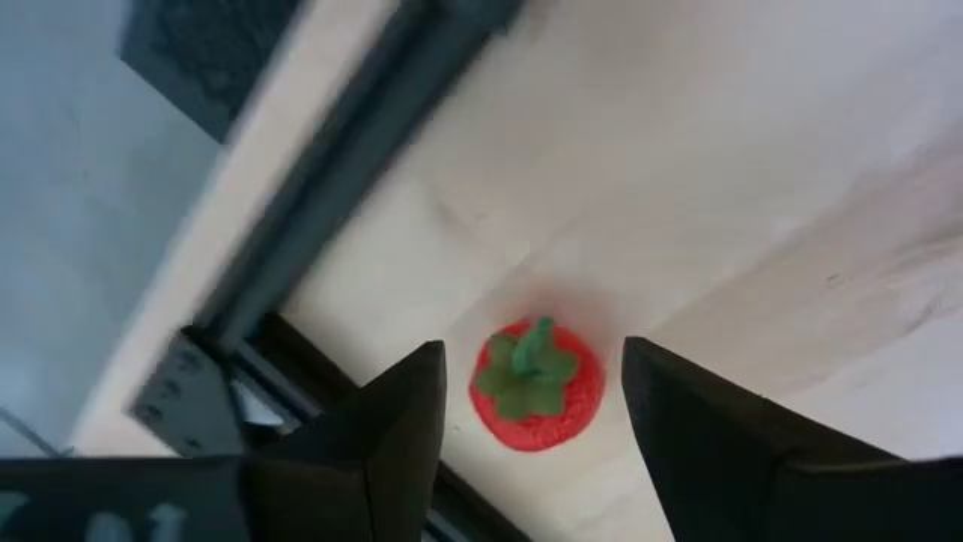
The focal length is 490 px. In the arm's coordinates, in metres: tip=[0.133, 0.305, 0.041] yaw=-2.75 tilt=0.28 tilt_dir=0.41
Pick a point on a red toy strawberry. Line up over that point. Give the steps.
Red toy strawberry: at (536, 386)
Where the gripper would land: (561, 284)
Gap right in the picture ≈ -0.002 m
Gap up in the picture ≈ -0.022 m
Picture right, in the arm's axes = (cos(yaw), sin(yaw)) = (cos(-2.75), sin(-2.75)) = (-0.924, -0.382)
Picture up, in the arm's axes = (-sin(yaw), cos(yaw)) = (0.382, -0.924)
Move = gap right * picture right + gap up * picture up = -0.002 * (-0.924, -0.382) + (-0.022) * (0.382, -0.924) = (-0.007, 0.021) m
Target = tip + move = (0.133, 0.305) + (-0.007, 0.021) = (0.126, 0.326) m
Distance to move = sqrt((-0.007)^2 + 0.021^2) = 0.022 m
Lined up before moving (within 0.02 m)? 0.022 >= 0.02, so no
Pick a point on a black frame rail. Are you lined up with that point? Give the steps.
Black frame rail: at (238, 339)
Where the gripper would land: (561, 284)
Gap right in the picture ≈ -0.113 m
Gap up in the picture ≈ -0.026 m
Picture right, in the arm's axes = (cos(yaw), sin(yaw)) = (cos(-2.75), sin(-2.75)) = (-0.924, -0.382)
Picture up, in the arm's axes = (-sin(yaw), cos(yaw)) = (0.382, -0.924)
Move = gap right * picture right + gap up * picture up = -0.113 * (-0.924, -0.382) + (-0.026) * (0.382, -0.924) = (0.094, 0.067) m
Target = tip + move = (0.133, 0.305) + (0.094, 0.067) = (0.227, 0.372) m
Distance to move = sqrt(0.094^2 + 0.067^2) = 0.115 m
Lined up (within 0.02 m)? 0.115 >= 0.02, so no
